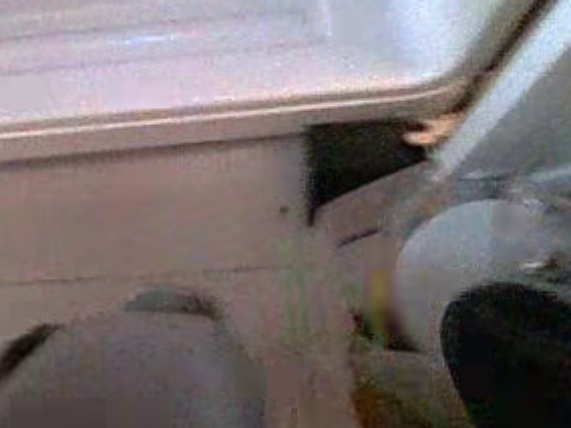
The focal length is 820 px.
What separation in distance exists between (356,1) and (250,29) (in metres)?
0.062

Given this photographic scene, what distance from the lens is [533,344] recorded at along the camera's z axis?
86 millimetres

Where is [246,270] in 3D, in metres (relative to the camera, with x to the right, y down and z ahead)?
(-0.027, 0.037, 0.538)

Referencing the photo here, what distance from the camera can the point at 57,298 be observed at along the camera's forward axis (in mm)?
534

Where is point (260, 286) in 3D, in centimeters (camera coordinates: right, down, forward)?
(-1.7, 4.7, 53.7)

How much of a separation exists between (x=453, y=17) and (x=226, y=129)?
0.161 meters

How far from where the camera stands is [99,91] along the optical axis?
0.476 meters

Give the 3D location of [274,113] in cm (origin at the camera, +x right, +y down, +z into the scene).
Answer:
(-0.8, -6.0, 49.2)

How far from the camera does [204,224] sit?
0.541 meters

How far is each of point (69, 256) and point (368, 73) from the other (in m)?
0.229

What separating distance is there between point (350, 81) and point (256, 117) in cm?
6.0

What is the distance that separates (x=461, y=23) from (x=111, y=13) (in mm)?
201

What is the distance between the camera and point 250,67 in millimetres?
476

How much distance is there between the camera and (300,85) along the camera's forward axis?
0.474 meters

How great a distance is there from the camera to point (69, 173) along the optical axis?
54.3cm

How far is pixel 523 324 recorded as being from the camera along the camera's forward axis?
90mm

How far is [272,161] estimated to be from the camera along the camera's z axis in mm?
543

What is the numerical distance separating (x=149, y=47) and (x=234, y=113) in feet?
0.209
